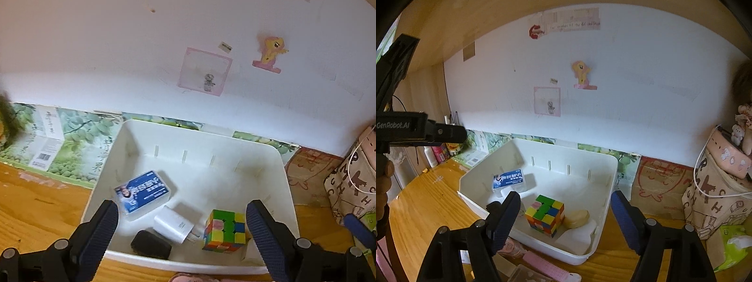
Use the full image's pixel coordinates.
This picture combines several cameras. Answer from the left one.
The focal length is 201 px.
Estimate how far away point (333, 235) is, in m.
0.34
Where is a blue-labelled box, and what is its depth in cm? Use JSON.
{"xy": [144, 194], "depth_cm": 31.6}
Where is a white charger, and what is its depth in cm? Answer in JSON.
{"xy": [176, 225], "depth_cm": 27.2}
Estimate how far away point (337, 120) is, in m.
0.32
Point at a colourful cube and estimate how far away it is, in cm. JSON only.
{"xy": [225, 231], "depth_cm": 27.2}
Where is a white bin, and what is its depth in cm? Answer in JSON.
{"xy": [286, 190], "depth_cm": 30.8}
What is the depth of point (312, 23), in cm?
20.4
